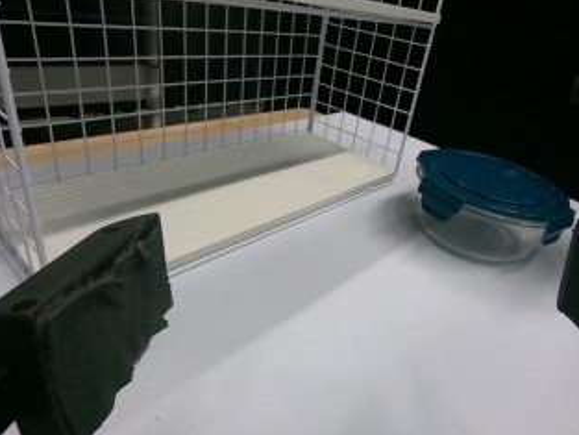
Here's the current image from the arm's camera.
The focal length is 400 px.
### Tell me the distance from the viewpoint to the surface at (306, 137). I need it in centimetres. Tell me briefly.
The surface at (306, 137) is at a depth of 57.1 centimetres.

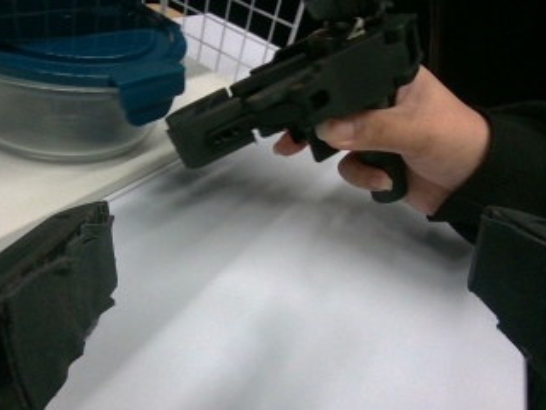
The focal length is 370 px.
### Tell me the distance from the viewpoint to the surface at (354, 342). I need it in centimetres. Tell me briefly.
The surface at (354, 342) is at a depth of 21.3 centimetres.

